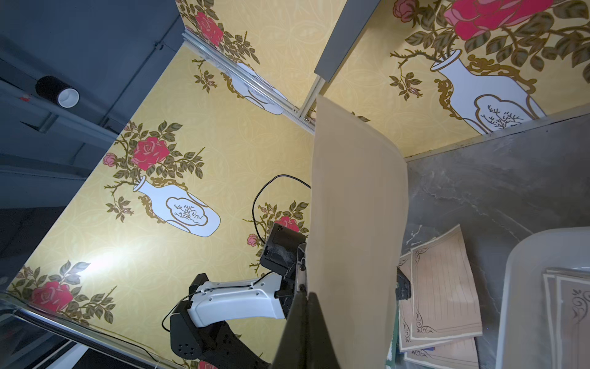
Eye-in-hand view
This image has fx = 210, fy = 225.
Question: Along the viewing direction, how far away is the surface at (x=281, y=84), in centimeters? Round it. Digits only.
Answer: 73

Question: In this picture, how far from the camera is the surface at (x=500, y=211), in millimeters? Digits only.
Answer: 376

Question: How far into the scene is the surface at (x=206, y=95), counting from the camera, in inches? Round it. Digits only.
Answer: 30

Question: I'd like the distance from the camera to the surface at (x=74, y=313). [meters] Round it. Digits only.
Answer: 0.66

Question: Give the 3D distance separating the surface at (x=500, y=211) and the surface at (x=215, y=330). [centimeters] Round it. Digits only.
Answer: 58

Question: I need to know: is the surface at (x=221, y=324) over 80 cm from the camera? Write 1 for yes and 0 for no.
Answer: 0

